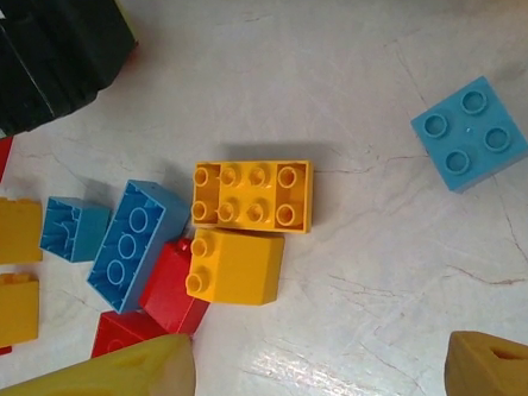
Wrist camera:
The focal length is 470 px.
Query: If a flashlight at the yellow brick near [236, 265] were aimed straight at the blue square brick near [74, 226], which way across the photo would its beam point, right or left?
Result: left
Query: A crop window is centered on the blue square brick near [74, 226]. To re-center it on the yellow brick near [236, 265], which way should it slide, right or left?
Result: right
